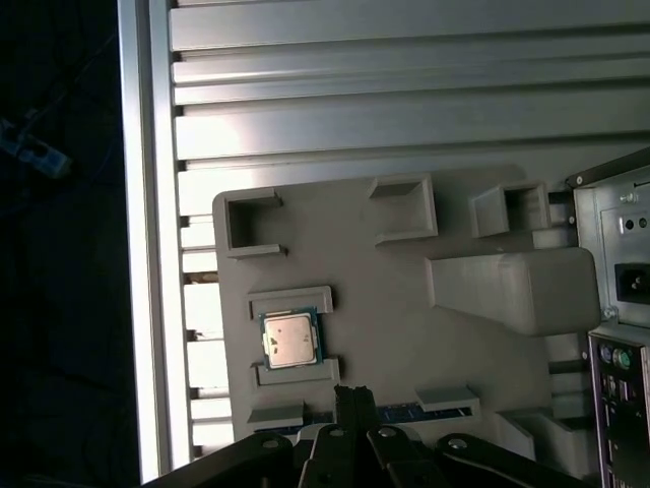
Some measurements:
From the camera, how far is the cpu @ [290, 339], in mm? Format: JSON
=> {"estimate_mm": 259}
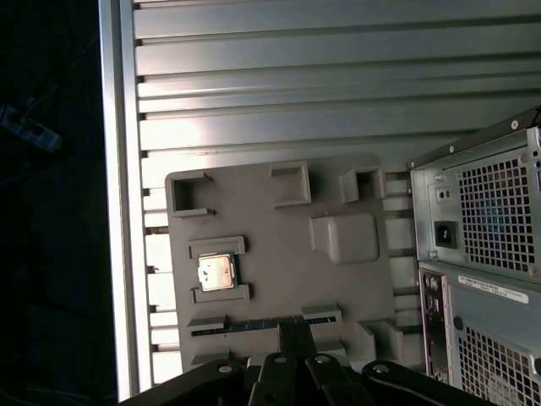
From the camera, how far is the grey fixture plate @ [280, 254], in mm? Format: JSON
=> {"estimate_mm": 337}
